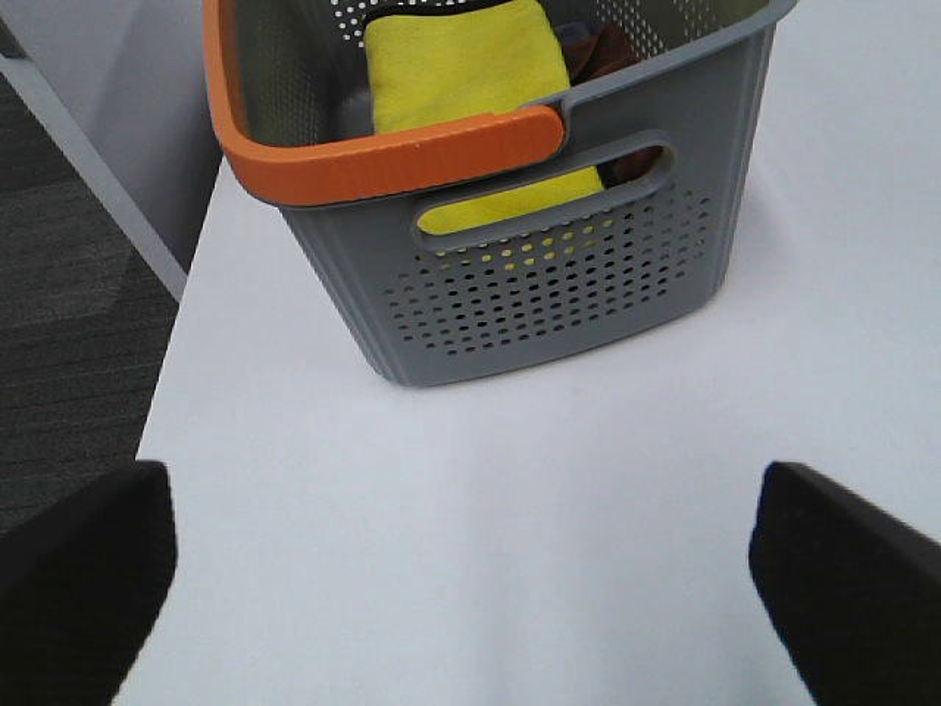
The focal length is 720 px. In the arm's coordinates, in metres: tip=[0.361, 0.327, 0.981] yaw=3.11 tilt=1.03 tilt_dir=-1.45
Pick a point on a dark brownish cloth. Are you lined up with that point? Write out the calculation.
Dark brownish cloth: pixel (603, 52)
Going straight down, the gripper lands: below the image
Offset right in the image: about 0.053 m
Offset up in the image: about 0.400 m
Image right, in the arm's axes = (cos(yaw), sin(yaw)) = (cos(3.11), sin(3.11)) = (-1.000, 0.032)
Image up, in the arm's axes = (-sin(yaw), cos(yaw)) = (-0.032, -1.000)
Move = offset right * image right + offset up * image up = 0.053 * (-1.000, 0.032) + 0.400 * (-0.032, -1.000) = (-0.066, -0.398) m
New position = tip + move = (0.361, 0.327) + (-0.066, -0.398) = (0.295, -0.071) m
Length of the move = sqrt((-0.066)^2 + (-0.398)^2) = 0.403 m
Lined up (within 0.02 m)? 0.403 >= 0.02, so no
